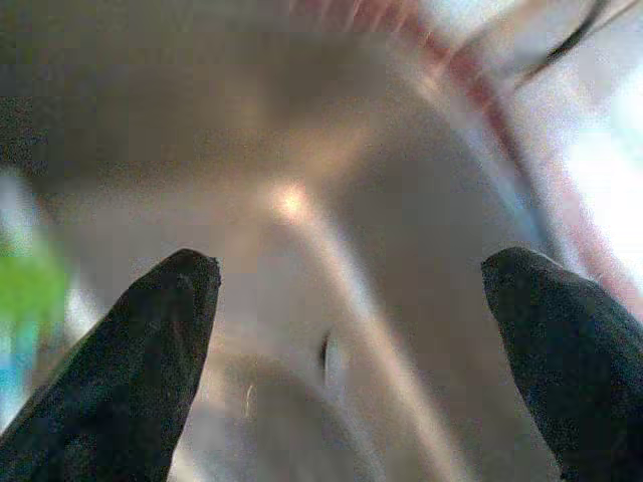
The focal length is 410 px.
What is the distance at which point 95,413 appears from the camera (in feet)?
0.18

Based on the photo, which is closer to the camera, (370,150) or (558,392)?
(558,392)

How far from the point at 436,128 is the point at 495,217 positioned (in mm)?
60

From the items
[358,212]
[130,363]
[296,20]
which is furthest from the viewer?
[358,212]

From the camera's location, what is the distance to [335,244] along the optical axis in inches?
10.95

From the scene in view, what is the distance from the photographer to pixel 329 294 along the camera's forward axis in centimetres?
27.7

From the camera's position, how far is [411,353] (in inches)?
10.80

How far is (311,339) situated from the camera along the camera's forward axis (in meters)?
0.26

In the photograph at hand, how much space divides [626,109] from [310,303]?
0.770 ft

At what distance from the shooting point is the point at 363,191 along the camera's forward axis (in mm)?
256

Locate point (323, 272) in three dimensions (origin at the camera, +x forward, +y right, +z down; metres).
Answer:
(0.278, 0.003, 0.025)

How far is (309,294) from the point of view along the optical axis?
10.67 inches

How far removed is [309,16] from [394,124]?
8.7 cm

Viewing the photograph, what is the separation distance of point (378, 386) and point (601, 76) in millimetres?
247

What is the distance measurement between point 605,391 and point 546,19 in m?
0.27

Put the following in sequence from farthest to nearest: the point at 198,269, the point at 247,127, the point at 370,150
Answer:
the point at 370,150
the point at 247,127
the point at 198,269

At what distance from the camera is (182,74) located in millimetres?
146

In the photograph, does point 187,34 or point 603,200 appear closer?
point 187,34

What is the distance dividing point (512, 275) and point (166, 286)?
7.2cm

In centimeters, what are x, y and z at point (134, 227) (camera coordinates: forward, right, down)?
(20.3, -9.4, -0.5)

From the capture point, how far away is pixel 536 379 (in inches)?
3.03

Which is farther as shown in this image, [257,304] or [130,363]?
[257,304]

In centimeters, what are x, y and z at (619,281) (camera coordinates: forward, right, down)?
(23.6, 17.9, 2.7)
